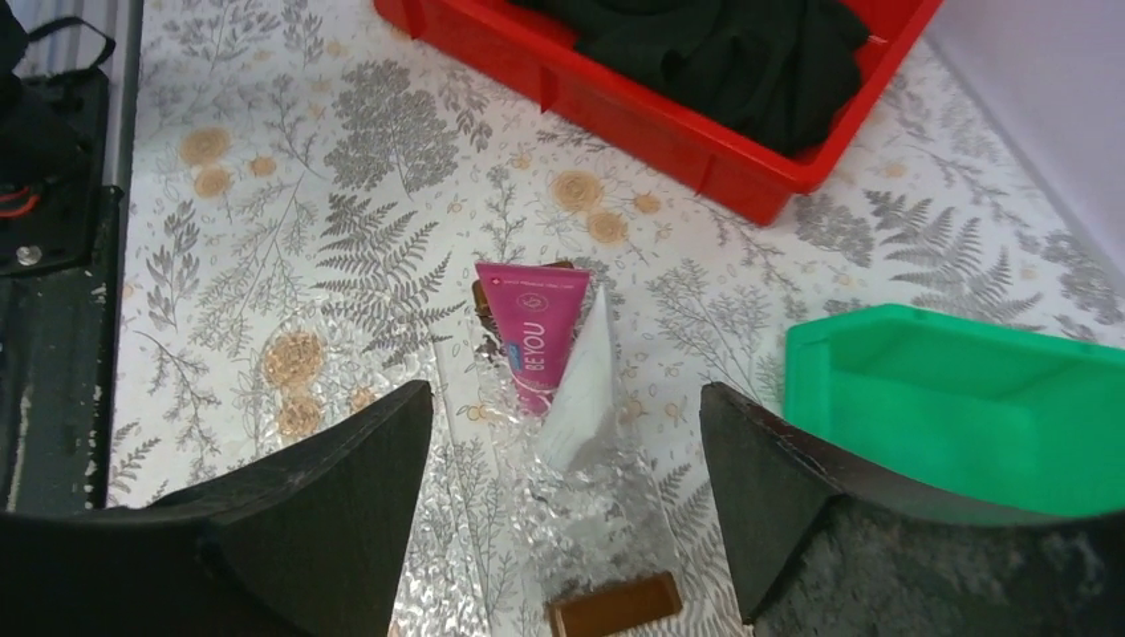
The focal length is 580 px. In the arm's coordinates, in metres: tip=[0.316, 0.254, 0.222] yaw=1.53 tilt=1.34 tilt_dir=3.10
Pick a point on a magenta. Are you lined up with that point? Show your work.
Magenta: at (532, 292)
Where the gripper would land if lowered straight down: (560, 518)
Gap right in the picture: about -0.013 m
Gap up in the picture: about 0.070 m
Picture right, in the arm's axes = (cos(yaw), sin(yaw)) = (cos(1.53), sin(1.53)) = (0.041, 0.999)
Picture up, in the arm's axes = (-sin(yaw), cos(yaw)) = (-0.999, 0.041)
Move = gap right * picture right + gap up * picture up = -0.013 * (0.041, 0.999) + 0.070 * (-0.999, 0.041) = (-0.070, -0.010) m
New position = tip + move = (0.316, 0.254) + (-0.070, -0.010) = (0.246, 0.244) m
Distance to move = sqrt((-0.070)^2 + (-0.010)^2) = 0.071 m
Lined up (within 0.02 m)? 0.071 >= 0.02, so no
